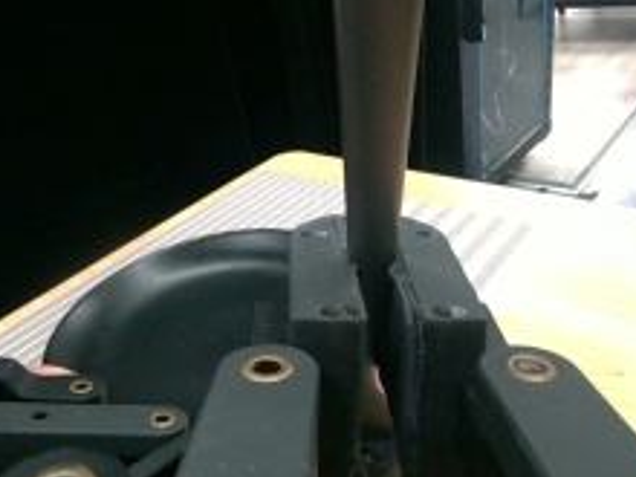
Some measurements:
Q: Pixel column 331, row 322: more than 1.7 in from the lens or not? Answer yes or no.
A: Yes
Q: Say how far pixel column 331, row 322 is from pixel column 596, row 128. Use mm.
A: I get 2377 mm.
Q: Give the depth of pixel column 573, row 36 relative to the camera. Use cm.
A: The depth is 321.7 cm.
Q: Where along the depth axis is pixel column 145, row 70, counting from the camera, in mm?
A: Its depth is about 1277 mm.
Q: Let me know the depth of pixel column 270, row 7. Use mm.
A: Close to 1508 mm.
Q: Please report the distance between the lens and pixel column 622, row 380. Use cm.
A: The depth is 33.6 cm.
